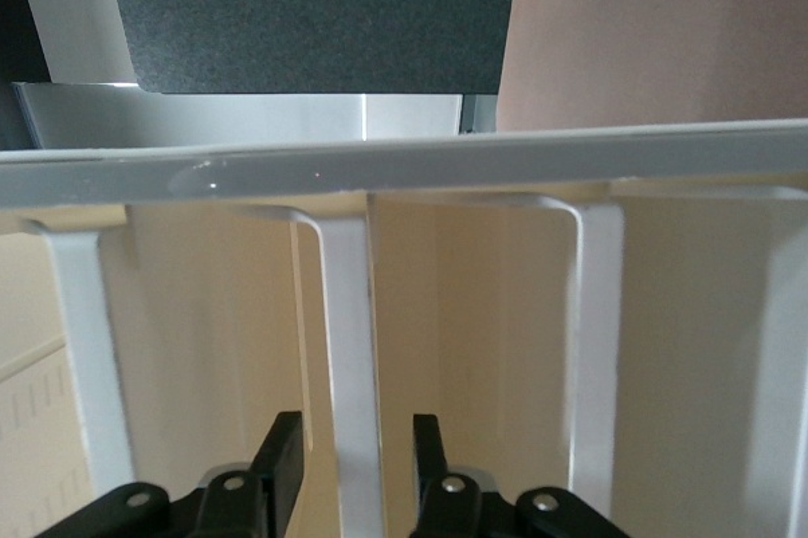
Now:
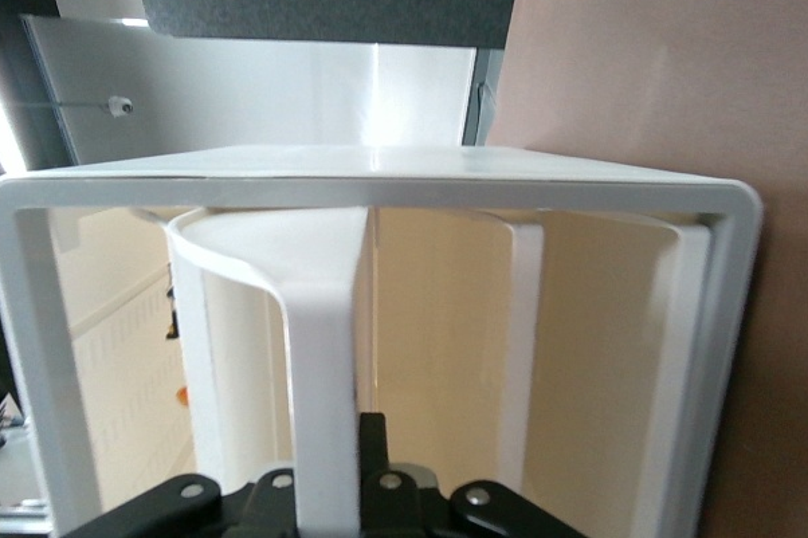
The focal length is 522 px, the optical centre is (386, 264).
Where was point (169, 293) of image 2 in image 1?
hidden
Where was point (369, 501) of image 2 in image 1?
on the gripper
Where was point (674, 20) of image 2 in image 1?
out of view
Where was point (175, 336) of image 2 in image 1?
hidden
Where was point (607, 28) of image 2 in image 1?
[635, 0]
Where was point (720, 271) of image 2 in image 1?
out of view
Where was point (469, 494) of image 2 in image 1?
on the gripper
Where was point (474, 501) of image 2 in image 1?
on the gripper
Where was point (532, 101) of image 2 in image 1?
[540, 109]
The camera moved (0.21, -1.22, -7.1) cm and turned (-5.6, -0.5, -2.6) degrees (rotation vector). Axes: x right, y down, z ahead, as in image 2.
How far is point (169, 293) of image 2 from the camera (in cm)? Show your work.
Same point in image 1: hidden, so can't triangulate
Estimated depth ≈ 30.8 cm
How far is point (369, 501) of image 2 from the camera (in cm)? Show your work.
Same point in image 1: it moves with the camera, so can't triangulate
Estimated depth ≈ 11.1 cm
